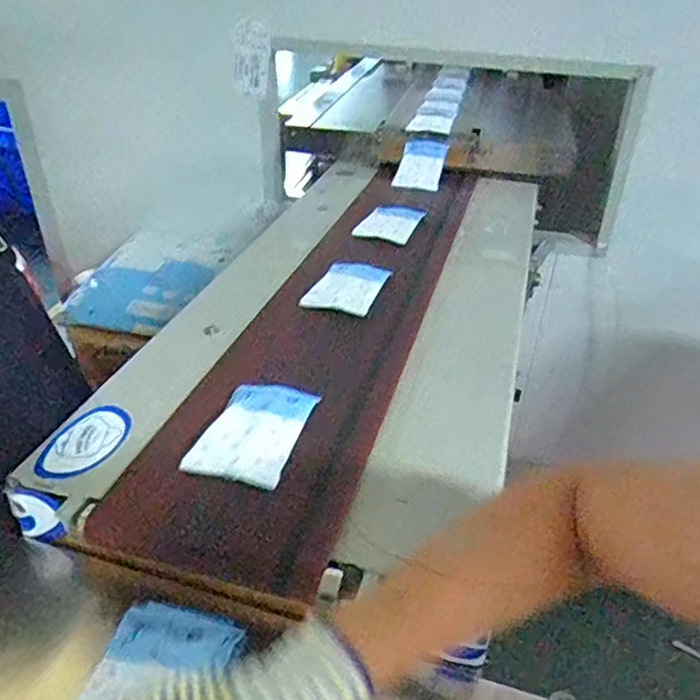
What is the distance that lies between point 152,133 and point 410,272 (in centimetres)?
77.1

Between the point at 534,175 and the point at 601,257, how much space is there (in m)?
0.235

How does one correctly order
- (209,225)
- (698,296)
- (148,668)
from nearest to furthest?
1. (148,668)
2. (698,296)
3. (209,225)

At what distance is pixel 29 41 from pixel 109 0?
206mm

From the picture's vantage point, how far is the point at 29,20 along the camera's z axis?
4.217 feet

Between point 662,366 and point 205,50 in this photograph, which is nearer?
point 205,50

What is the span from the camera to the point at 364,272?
860mm

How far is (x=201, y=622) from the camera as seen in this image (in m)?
0.483

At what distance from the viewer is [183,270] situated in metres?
1.322

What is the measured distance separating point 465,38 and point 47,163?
997 millimetres

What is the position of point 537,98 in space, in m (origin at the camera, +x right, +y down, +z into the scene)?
(0.356, -0.477, 1.185)

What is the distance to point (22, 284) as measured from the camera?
616mm

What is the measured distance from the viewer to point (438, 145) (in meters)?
1.195

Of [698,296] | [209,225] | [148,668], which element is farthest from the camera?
[209,225]

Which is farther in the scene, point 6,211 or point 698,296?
point 6,211

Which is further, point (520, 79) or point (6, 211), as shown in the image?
point (6, 211)

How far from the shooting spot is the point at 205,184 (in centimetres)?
141.4

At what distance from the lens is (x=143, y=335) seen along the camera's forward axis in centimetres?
119.6

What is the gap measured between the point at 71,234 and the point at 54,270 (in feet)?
0.440

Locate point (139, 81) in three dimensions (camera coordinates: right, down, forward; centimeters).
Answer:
(-45.1, -57.5, 133.9)

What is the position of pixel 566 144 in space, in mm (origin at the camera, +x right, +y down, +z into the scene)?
(415, -394, 1200)

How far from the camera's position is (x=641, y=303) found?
1395 millimetres

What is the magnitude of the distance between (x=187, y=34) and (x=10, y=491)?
40.06 inches
